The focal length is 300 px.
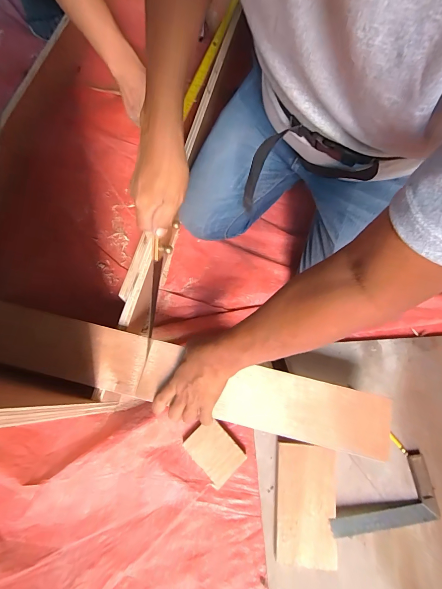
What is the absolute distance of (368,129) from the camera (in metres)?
0.258

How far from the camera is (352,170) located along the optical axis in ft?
1.226

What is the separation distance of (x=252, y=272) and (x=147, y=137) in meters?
0.380

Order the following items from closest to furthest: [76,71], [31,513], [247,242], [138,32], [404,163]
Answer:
[404,163]
[31,513]
[247,242]
[76,71]
[138,32]

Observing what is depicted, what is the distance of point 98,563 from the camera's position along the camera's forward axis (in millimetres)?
520

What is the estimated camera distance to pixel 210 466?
0.560 metres

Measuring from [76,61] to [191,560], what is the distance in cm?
120.2

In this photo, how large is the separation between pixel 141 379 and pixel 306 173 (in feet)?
1.440

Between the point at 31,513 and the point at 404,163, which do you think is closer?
the point at 404,163

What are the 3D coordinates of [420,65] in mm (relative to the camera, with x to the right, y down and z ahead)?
(111, -128, 170)

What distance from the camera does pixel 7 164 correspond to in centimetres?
71.0

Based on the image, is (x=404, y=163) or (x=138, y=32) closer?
(x=404, y=163)

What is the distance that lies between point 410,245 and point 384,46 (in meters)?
0.119

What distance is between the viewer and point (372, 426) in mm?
513

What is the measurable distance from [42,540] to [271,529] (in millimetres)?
393

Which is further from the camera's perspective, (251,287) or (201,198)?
(251,287)

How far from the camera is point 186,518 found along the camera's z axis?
0.551 m

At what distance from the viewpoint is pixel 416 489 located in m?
0.557

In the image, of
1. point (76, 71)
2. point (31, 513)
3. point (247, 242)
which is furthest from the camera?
point (76, 71)

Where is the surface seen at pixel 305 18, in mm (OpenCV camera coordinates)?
(58, -189, 209)

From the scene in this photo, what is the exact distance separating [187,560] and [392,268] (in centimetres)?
60.1

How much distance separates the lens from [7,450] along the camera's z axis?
53.5cm

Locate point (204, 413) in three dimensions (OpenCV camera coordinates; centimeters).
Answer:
(-2.6, 19.1, 49.0)
